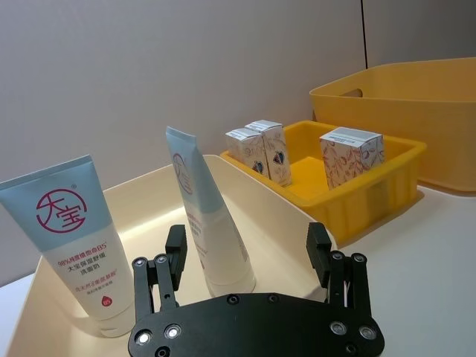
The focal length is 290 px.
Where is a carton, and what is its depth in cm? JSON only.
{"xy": [352, 152], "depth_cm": 31.1}
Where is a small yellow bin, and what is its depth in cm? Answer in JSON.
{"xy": [347, 208], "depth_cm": 31.1}
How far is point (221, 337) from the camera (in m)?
0.11
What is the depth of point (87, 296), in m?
0.27
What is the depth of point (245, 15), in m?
0.46
